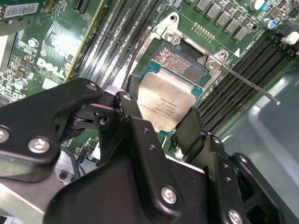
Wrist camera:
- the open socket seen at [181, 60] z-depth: 7.0in
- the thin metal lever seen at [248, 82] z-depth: 7.2in
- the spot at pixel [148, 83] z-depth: 5.3in
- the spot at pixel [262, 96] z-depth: 7.9in
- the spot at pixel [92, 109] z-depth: 4.0in
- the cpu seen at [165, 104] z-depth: 5.7in
